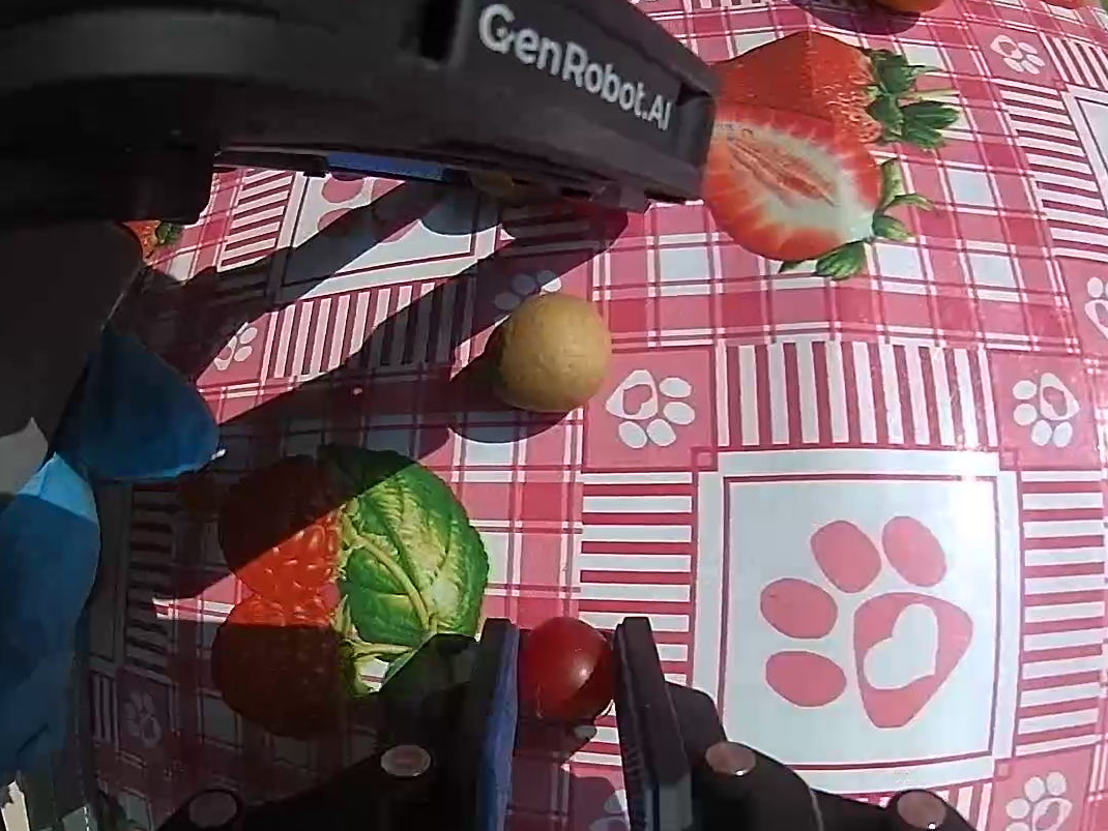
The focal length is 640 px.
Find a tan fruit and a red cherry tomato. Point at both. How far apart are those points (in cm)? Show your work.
Tan fruit: at (552, 349), depth ≈ 12.4 cm
Red cherry tomato: at (563, 666), depth ≈ 11.0 cm
Offset across the image ≈ 5.9 cm
Depth offset = 12.4 − 11.0 = 1.4 cm
Total distance = √(offset across the image² + depth offset²) = √(5.9² + 1.4²) = 6.1 cm
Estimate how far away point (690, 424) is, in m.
0.132
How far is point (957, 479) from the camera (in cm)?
11.4
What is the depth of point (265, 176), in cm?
18.1
